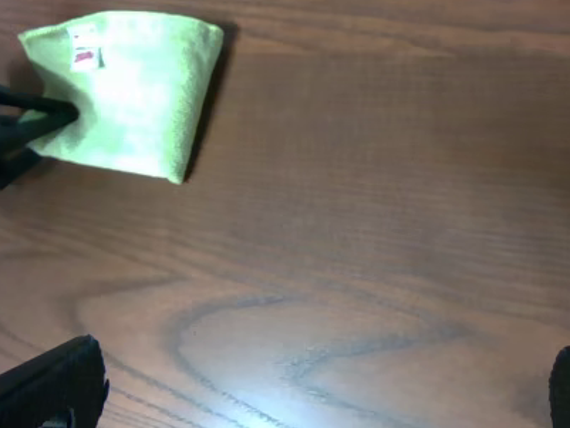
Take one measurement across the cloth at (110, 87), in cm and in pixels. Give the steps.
Actual size ≈ 11.7 cm
Opposite edges: (95, 165), (126, 11)
Apparent size = √((126 − 95)² + (165 − 11)²) = 157 px
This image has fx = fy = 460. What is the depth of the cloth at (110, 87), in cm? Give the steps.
Depth = focal length × actual size / apparent size = 460 × 11.7 / 157 = 34.3 cm
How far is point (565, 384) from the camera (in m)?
0.087
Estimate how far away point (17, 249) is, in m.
0.380
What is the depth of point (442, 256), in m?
0.285
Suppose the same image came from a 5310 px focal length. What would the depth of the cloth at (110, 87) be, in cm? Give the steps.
Depth = focal length × actual size / apparent size = 5310 × 11.7 / 157 = 395.7 cm
